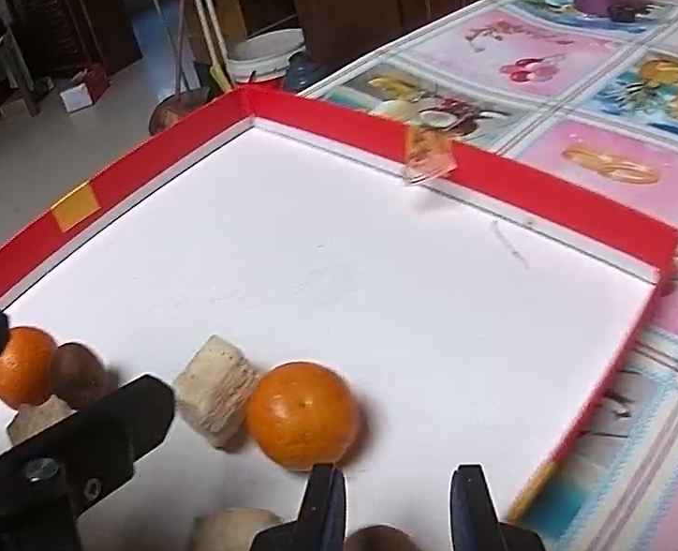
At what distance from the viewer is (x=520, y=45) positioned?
1.356 feet

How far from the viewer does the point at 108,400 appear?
0.121m

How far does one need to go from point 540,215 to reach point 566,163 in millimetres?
67

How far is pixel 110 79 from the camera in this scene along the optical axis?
10.699 ft

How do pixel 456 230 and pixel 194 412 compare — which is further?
pixel 456 230

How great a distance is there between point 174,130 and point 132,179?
0.036m

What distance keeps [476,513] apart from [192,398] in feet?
0.341

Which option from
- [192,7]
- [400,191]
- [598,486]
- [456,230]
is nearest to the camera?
[598,486]

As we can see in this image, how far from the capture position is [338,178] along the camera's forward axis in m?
0.288

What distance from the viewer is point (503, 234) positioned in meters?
0.237

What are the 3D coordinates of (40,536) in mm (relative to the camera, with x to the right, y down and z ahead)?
(-50, 41, 79)

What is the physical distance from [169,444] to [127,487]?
21 mm

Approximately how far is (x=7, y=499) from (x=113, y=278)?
19.2cm

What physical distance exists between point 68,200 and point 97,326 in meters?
0.080

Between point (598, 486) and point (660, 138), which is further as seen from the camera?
point (660, 138)

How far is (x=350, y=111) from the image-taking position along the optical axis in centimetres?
28.6

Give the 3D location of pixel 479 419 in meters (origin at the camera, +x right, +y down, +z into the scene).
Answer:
(0.044, 0.045, 0.175)

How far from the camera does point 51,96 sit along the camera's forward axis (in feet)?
11.121

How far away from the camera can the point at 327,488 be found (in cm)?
10.6

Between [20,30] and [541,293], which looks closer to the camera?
[541,293]

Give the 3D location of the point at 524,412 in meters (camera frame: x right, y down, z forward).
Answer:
(0.059, 0.043, 0.174)

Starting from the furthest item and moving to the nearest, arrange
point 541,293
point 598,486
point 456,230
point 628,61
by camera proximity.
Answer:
point 628,61, point 456,230, point 541,293, point 598,486

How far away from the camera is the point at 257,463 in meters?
0.177
